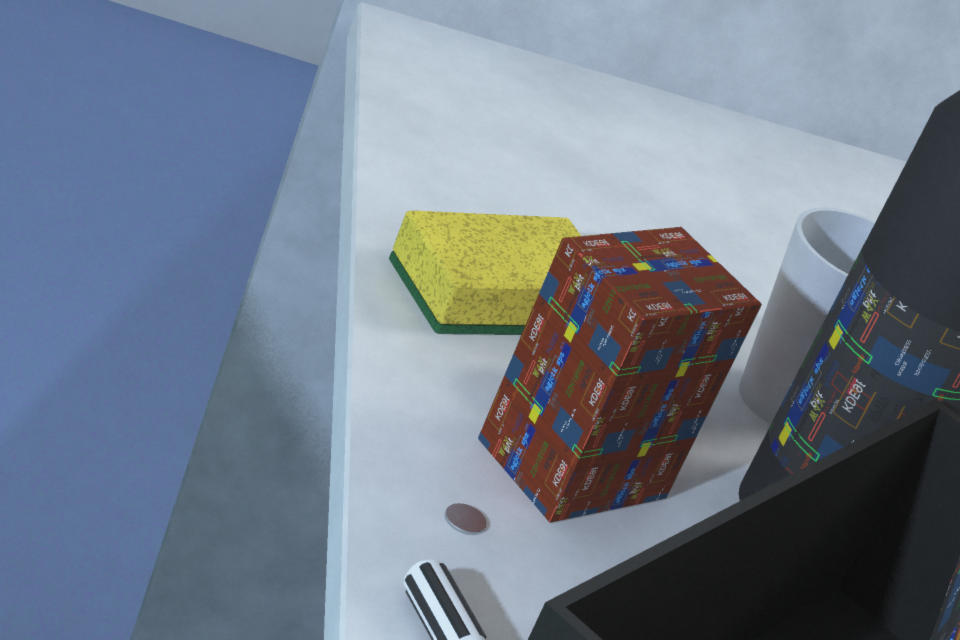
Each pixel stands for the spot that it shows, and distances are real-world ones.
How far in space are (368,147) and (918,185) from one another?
15.81 inches

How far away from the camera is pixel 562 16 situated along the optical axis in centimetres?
142.6

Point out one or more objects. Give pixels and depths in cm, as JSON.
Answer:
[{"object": "box", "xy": [616, 370], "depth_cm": 95.4}]

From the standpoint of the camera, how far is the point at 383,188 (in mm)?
1215

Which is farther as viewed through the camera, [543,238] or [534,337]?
[543,238]

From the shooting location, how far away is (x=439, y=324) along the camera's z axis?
43.46 inches

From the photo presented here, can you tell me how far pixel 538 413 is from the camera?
1.00 metres

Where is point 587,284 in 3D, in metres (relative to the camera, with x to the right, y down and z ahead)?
(0.050, -0.017, 0.964)

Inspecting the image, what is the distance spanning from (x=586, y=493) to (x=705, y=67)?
1.739 ft

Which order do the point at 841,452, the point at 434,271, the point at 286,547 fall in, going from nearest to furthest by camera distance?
the point at 841,452 < the point at 434,271 < the point at 286,547

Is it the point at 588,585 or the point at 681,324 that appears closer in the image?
the point at 588,585

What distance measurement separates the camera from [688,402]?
100.4 centimetres

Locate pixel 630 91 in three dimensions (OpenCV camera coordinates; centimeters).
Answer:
(10.5, -16.0, 144.1)

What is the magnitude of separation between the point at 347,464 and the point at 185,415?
61.56 inches

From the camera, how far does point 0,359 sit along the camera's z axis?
249.3 centimetres

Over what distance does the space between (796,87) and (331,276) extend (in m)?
0.37

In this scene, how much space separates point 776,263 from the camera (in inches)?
51.30

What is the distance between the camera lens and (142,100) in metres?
3.11
